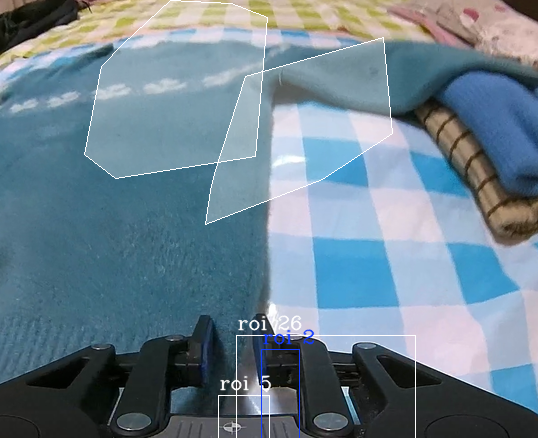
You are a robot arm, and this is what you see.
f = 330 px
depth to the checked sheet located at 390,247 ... 9 in
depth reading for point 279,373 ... 4 in
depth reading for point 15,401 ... 2 in
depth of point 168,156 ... 11 in
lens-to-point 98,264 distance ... 8 in
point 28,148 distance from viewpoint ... 11 in
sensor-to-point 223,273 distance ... 8 in
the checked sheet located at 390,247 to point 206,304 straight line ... 5 in
